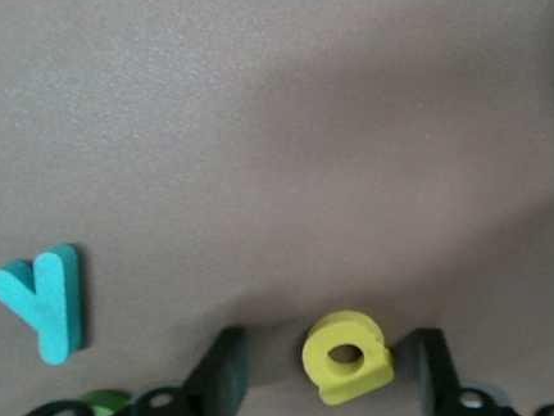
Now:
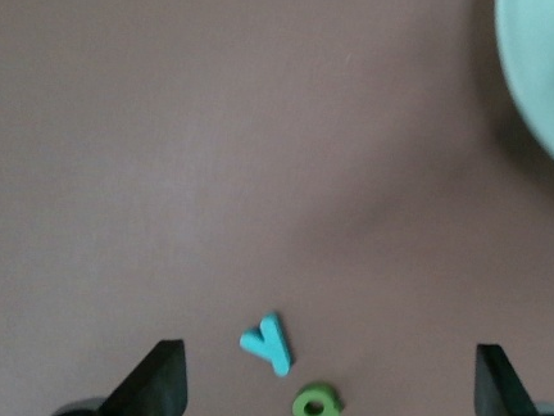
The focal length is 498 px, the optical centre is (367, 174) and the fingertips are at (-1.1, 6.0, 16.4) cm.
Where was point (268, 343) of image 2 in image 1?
[42, 298]
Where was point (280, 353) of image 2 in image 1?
[59, 321]
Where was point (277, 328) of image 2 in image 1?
[68, 275]
